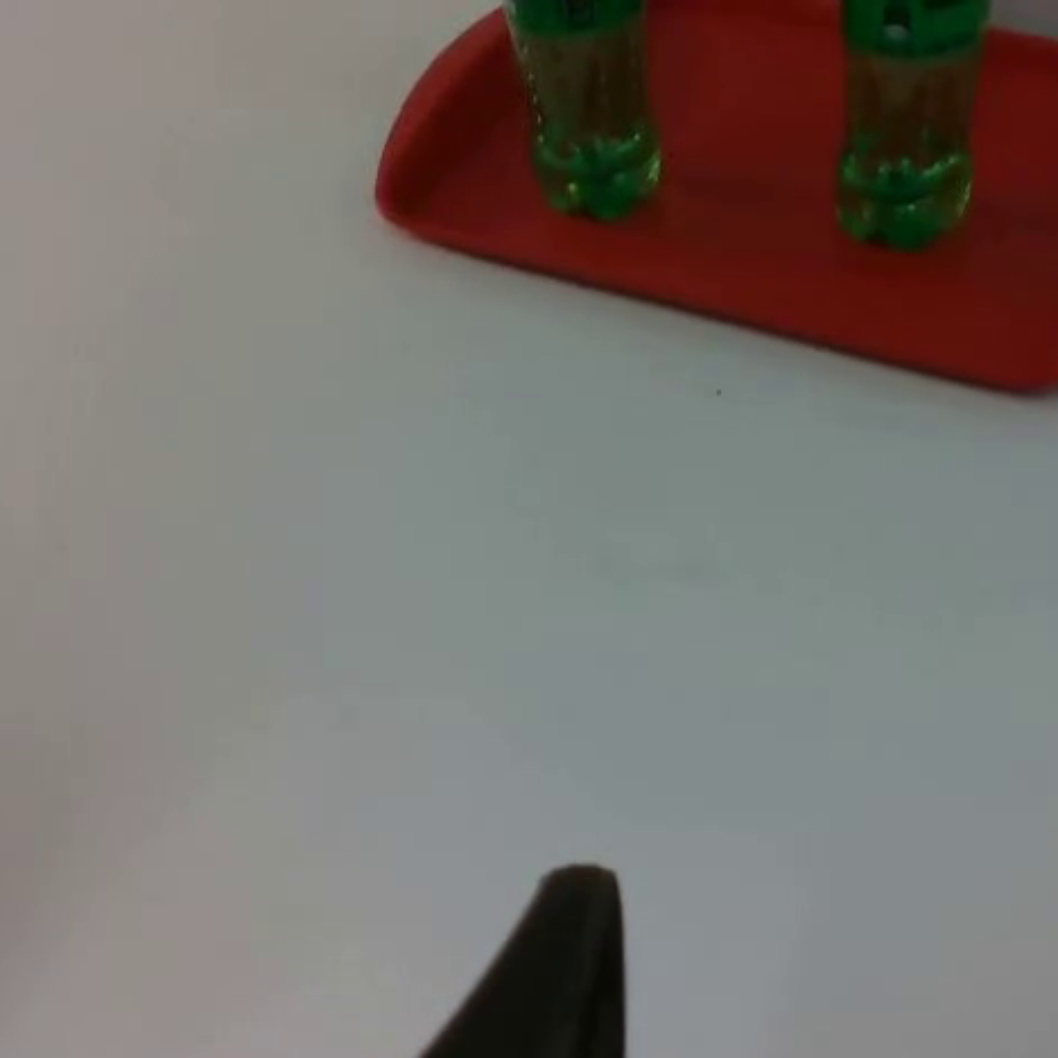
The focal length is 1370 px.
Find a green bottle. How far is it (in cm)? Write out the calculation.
Pixel: (914, 50)
Edges: (848, 121), (967, 125)
Size in pixels = sqrt((967 - 848)^2 + (125 - 121)^2) = 119 px
Physical size ≈ 5.1 cm
Depth = focal length * physical size / size in pixels = 1370 * 5.1 / 119 = 58.7 cm
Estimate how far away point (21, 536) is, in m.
0.55
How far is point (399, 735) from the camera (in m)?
0.47
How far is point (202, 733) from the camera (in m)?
0.48
